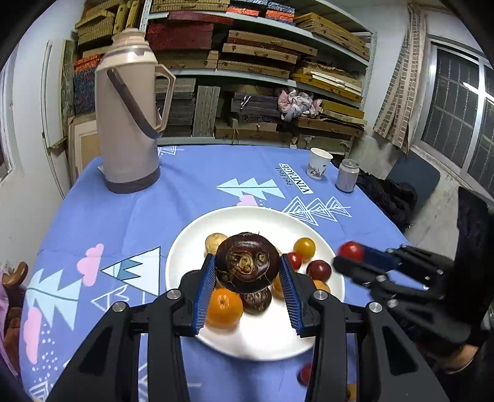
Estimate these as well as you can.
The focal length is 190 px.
For the dark brown fruit located at (247, 261) and the orange located at (225, 309) to be equally far from the camera by moving only the dark brown fruit located at (247, 261), should the dark brown fruit located at (247, 261) go toward the camera or away from the camera?
away from the camera
Which would a tape measure from the camera show a bigger reading for, the dark brown fruit located at (247, 261) or the orange located at (225, 309)?
the orange
